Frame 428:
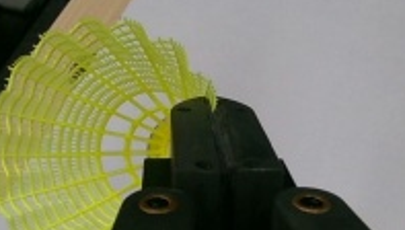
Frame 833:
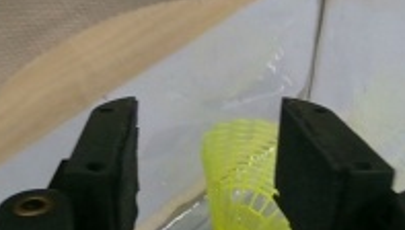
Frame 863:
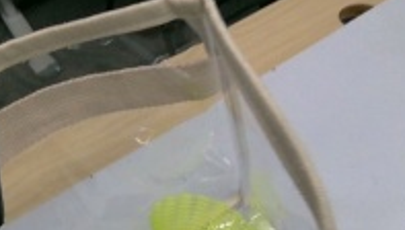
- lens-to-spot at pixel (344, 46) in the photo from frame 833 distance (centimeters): 31.1
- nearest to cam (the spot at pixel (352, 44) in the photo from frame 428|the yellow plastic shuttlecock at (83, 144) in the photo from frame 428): yellow plastic shuttlecock at (83, 144) in the photo from frame 428
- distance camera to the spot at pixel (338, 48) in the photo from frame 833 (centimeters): 31.0
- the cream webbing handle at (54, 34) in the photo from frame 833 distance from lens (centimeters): 15.0
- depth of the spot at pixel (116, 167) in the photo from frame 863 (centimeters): 37.0
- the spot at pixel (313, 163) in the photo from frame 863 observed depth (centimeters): 36.2
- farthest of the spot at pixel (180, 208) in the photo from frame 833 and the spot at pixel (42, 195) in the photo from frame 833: spot at pixel (180, 208) in the photo from frame 833
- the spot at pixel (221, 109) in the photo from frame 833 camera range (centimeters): 28.9
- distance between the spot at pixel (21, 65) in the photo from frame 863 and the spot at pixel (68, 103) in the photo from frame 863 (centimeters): 3.0
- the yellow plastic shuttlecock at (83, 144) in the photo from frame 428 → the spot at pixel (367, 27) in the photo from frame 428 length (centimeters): 30.9
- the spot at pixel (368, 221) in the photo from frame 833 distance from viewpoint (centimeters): 8.1
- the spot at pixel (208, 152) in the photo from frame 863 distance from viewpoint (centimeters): 37.4
